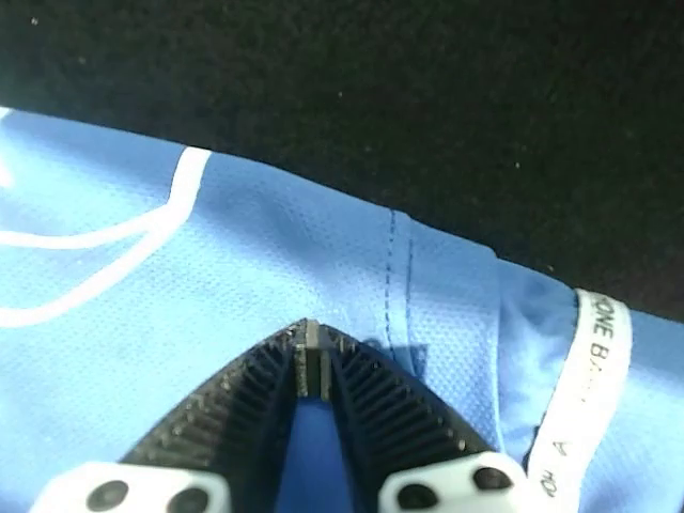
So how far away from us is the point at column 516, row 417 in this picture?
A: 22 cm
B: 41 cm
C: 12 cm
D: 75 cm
C: 12 cm
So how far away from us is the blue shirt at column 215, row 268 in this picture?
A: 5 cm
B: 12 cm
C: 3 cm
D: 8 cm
B: 12 cm
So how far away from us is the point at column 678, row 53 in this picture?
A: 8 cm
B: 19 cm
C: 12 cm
C: 12 cm
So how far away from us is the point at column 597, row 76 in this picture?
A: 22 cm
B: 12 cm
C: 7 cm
B: 12 cm
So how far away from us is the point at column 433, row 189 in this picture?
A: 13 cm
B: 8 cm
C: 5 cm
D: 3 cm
A: 13 cm
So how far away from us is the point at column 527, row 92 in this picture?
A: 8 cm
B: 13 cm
B: 13 cm
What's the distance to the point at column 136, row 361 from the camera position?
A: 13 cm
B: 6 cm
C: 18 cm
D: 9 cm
A: 13 cm
